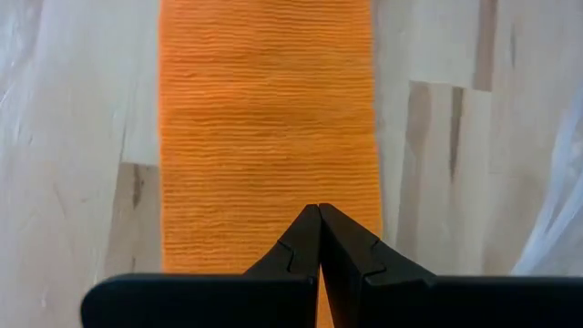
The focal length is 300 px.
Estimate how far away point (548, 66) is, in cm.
15.4
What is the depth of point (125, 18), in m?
0.140
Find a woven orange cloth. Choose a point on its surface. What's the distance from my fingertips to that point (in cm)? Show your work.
Where the fingertips would meet: pixel (320, 218), depth ≈ 11.0 cm
Woven orange cloth: pixel (268, 119), depth ≈ 13.3 cm
Forward = object depth - fingertip depth = 13.3 - 11.0 = 2.3 cm
Right of the fingertips ≈ -2.1 cm
Down from the fingertips ≈ -4.0 cm
Straight-line distance = sqrt(forward^2 + right^2 + down^2) = sqrt(2.3^2 + (-2.1)^2 + (-4.0)^2) = 5.1 cm
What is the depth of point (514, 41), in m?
0.154
